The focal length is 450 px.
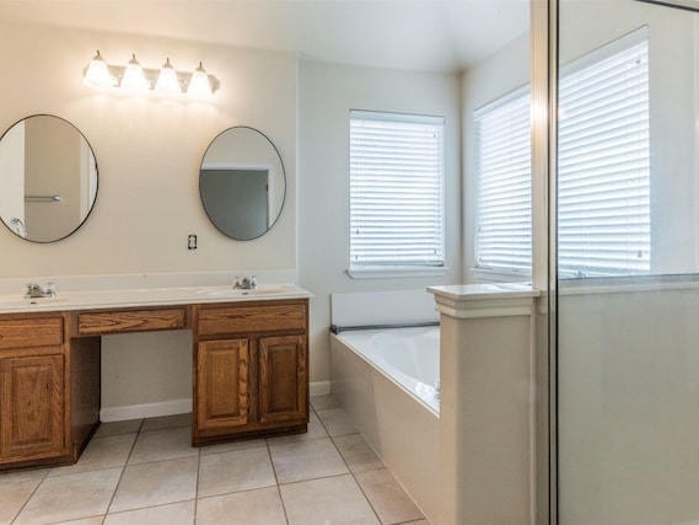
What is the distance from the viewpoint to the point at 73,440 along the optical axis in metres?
2.25

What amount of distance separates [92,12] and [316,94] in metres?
1.38

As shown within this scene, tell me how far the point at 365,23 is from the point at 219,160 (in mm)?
1322

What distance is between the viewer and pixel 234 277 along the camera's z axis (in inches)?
116

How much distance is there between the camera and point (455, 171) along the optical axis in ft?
11.5

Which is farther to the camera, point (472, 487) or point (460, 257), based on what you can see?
point (460, 257)

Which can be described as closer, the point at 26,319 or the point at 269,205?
the point at 26,319

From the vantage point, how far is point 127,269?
2.78 meters

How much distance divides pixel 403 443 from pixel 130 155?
228 centimetres

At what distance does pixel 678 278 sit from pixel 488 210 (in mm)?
1834

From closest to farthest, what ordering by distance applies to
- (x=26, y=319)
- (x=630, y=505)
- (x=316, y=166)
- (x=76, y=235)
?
1. (x=630, y=505)
2. (x=26, y=319)
3. (x=76, y=235)
4. (x=316, y=166)

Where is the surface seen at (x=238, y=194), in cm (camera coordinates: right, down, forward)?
(-72, -44, 294)

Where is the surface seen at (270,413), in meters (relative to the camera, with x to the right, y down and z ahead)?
(-0.43, 0.83, 2.49)

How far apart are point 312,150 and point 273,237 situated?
2.27ft

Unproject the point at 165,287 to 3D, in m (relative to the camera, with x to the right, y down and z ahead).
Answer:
(-1.14, 0.15, 2.83)

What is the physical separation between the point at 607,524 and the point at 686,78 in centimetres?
154

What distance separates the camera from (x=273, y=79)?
301 cm

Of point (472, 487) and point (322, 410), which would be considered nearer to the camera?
point (472, 487)

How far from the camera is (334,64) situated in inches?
126

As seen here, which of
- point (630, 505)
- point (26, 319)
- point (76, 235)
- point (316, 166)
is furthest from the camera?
point (316, 166)

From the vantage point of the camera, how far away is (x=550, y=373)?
1.51m

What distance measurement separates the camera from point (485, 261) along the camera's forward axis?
10.7 feet

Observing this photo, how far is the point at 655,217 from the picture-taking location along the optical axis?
1.49 meters
